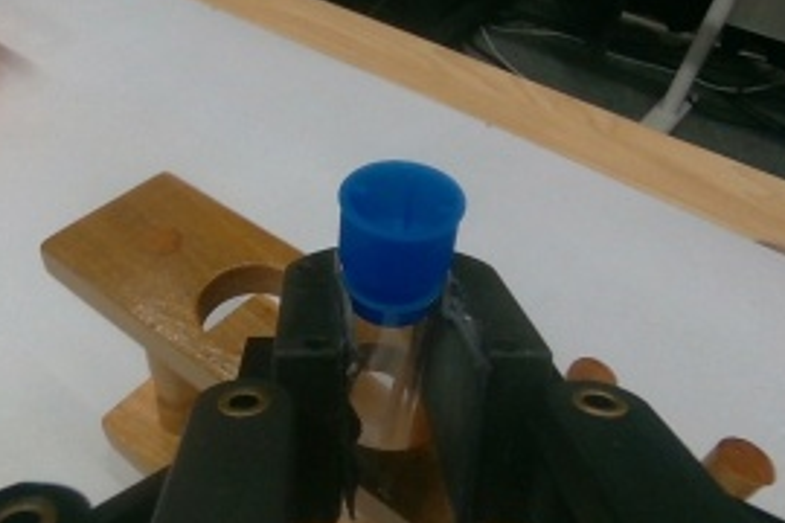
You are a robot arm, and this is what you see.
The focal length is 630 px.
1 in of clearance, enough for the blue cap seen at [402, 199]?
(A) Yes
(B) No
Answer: A
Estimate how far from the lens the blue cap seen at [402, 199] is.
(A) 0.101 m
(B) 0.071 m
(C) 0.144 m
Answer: B
